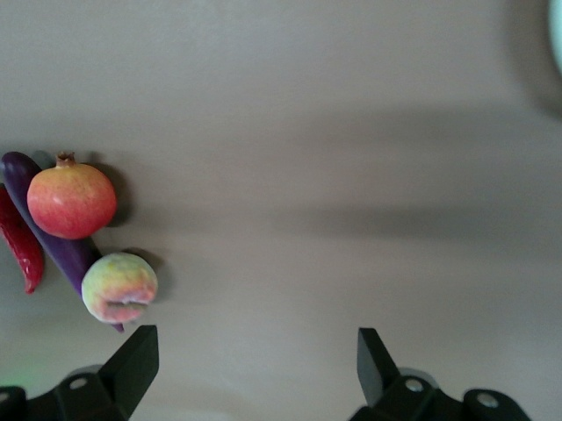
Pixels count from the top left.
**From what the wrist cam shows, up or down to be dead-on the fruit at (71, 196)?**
up

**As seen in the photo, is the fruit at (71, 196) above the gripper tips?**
yes

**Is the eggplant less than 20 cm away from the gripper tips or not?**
no

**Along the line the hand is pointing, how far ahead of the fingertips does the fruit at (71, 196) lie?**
~16.5 cm

